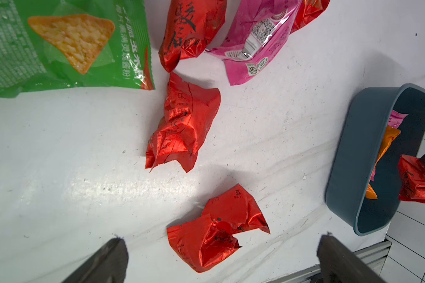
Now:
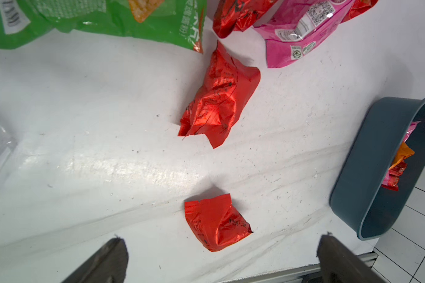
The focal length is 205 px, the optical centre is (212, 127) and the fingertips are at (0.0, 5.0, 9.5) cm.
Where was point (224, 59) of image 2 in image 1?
[178, 90]
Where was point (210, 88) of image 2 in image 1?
[167, 120]
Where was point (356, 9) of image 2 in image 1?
[309, 14]
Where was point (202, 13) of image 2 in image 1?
[146, 52]
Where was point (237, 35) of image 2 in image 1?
[193, 61]
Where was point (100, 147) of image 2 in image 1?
[70, 192]
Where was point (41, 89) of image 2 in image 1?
[1, 150]
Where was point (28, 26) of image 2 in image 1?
out of view
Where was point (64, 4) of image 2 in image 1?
[1, 76]
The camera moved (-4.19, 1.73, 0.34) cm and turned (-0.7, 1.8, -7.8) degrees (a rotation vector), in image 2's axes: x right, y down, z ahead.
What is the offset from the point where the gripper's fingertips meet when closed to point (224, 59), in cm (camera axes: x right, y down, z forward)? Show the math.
Match in image 1: (178, 90)
Lens distortion: small
With the camera's turn undone = (178, 90) rotated by (0.7, -1.8, 7.8) degrees = (177, 82)
Parallax in x = 177 - 224 = -47 px
Pixels from centre = 177 - 212 = -35 px
Depth = (focal length * move right - pixels from centre * move ahead) / parallax = (205 * (-4.19) - (-35) * 0.34) / (-47) = (-858.95 - (-11.9)) / (-47) = -847.05 / (-47) = 18.0 cm
Right of the camera: about 1.1 cm
Down from the camera: about -5.6 cm
Offset = (right, down, depth) - fingertips = (1.1, -5.6, 18.0) - (0.0, 5.0, 9.5) = (1.1, -10.6, 8.5) cm
Between the fingers? no
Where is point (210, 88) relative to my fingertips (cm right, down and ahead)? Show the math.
Match in image 1: (167, 120)
Lens distortion: small
With the camera's turn undone = (167, 120) rotated by (0.7, -1.8, 7.8) degrees = (162, 111)
Parallax in x = 162 - 210 = -48 px
Pixels from centre = 162 - 212 = -50 px
Depth = (focal length * move right - pixels from centre * move ahead) / parallax = (205 * (-4.19) - (-50) * 0.34) / (-48) = (-858.95 - (-17)) / (-48) = -841.95 / (-48) = 17.5 cm
Right of the camera: about -0.1 cm
Down from the camera: about -3.1 cm
Offset = (right, down, depth) - fingertips = (-0.1, -3.1, 17.5) - (0.0, 5.0, 9.5) = (-0.1, -8.1, 8.0) cm
Between the fingers? no
